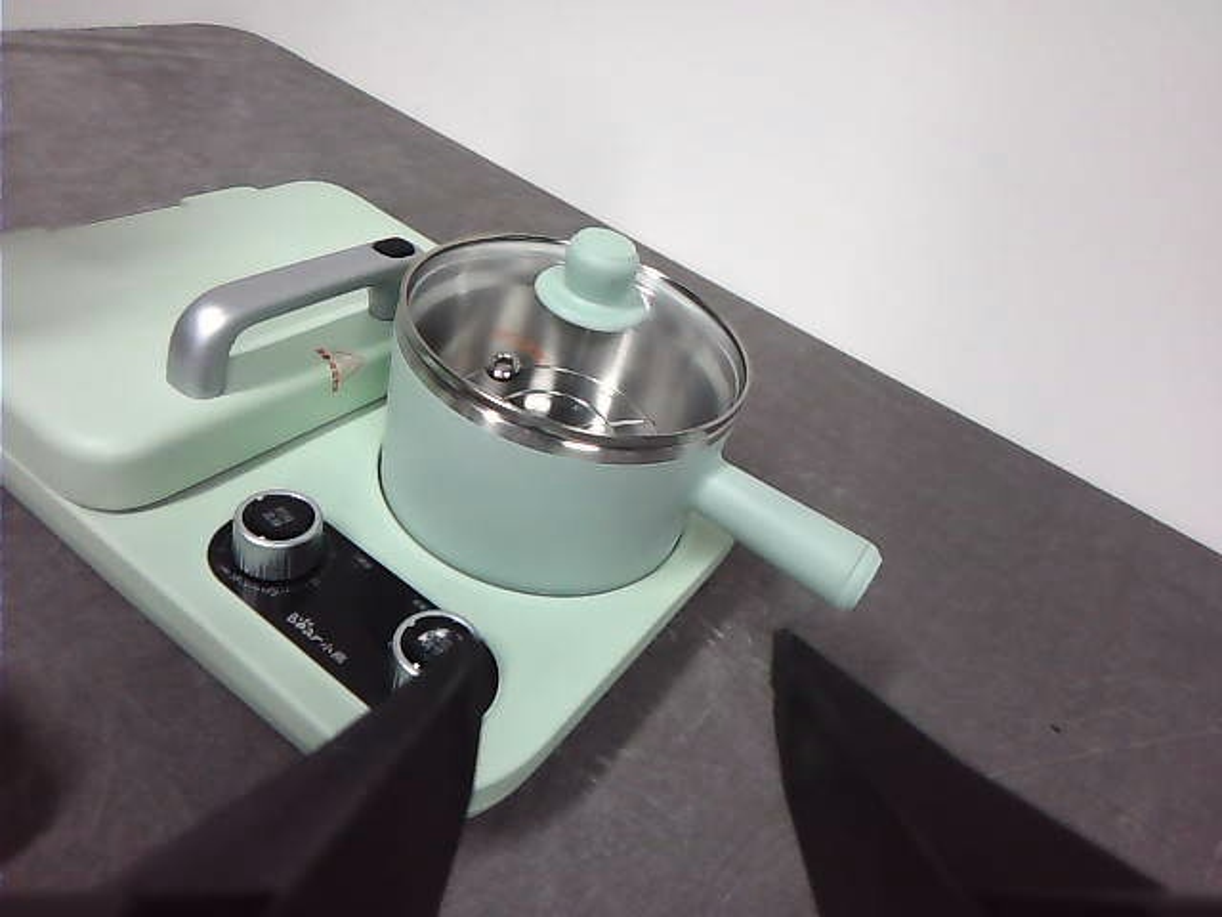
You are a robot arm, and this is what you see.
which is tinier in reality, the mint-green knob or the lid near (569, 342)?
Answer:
The mint-green knob.
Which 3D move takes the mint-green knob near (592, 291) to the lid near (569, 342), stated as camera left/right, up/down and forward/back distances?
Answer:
Left: 13 mm, down: 16 mm and forward: 45 mm.
